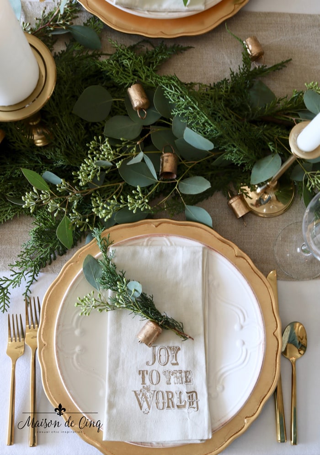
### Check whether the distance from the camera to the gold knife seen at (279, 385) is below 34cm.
nope

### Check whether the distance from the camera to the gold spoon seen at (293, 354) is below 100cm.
yep

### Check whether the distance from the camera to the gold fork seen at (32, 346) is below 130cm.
yep

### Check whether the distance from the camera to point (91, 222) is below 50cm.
nope

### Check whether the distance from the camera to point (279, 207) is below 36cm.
nope

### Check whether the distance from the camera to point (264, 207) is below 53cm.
nope

